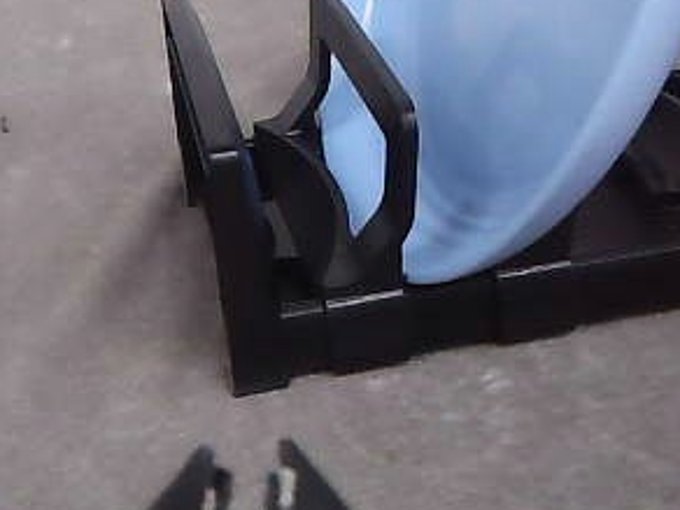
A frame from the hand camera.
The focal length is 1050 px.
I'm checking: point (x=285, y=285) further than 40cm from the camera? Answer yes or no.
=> no
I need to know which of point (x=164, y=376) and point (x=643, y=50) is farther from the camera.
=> point (x=164, y=376)
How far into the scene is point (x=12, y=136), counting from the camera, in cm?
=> 43.7
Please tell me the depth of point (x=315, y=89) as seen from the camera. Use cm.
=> 37.4
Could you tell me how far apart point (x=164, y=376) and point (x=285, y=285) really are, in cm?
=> 4.5
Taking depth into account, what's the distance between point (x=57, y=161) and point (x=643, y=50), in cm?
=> 26.1
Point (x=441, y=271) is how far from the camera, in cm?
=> 29.7
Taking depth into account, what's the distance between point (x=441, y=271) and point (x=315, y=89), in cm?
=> 10.6
